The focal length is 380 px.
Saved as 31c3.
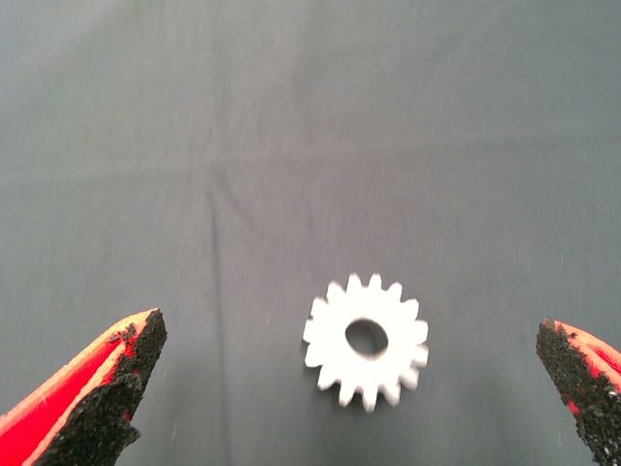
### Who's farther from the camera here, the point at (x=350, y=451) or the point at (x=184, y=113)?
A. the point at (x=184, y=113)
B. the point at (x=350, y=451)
A

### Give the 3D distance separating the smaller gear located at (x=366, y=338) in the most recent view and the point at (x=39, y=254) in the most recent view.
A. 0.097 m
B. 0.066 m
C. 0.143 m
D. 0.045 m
C

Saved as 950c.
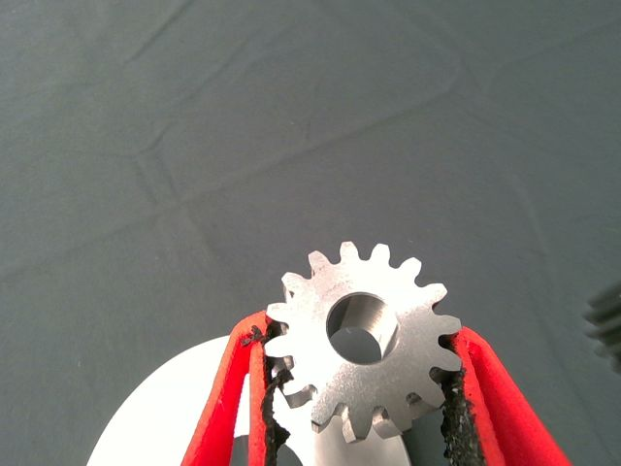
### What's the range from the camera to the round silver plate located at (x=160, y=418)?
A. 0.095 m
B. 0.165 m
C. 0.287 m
B

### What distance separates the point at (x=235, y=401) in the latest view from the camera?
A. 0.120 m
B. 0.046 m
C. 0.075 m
C

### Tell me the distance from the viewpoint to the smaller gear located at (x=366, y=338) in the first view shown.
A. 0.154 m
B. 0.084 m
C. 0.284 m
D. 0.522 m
A

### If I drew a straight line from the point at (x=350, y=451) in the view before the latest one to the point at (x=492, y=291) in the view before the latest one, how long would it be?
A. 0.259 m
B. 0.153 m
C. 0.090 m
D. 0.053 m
C

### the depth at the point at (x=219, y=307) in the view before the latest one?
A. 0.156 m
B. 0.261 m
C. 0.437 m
A

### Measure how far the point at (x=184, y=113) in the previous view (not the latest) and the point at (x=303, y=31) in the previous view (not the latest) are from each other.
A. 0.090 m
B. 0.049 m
A

